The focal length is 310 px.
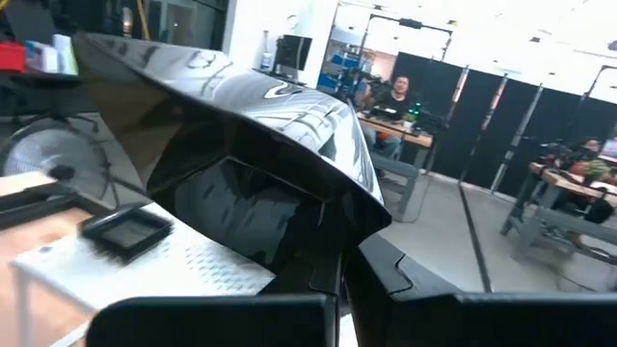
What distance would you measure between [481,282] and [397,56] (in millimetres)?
3301

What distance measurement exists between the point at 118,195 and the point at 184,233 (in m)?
2.261

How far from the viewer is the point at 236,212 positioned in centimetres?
12.0

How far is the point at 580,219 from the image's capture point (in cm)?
262.2

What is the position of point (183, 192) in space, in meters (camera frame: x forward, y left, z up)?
(0.121, 0.051, -0.007)

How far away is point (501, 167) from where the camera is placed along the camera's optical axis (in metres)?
4.605

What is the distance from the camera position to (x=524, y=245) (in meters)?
2.941

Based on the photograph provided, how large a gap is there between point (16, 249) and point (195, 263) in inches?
13.66

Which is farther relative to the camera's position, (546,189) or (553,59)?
(553,59)

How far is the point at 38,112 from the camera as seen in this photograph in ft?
9.578

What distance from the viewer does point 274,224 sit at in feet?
0.382

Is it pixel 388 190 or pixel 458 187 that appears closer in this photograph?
pixel 388 190

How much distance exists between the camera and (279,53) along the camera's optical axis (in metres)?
3.603

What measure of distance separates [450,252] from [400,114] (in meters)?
1.438

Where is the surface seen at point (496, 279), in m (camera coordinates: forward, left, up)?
(2.507, -1.471, -0.851)

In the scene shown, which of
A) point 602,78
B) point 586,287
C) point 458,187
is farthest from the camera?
point 458,187

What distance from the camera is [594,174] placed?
270.9 cm

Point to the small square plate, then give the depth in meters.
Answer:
(126, 231), 0.319 meters
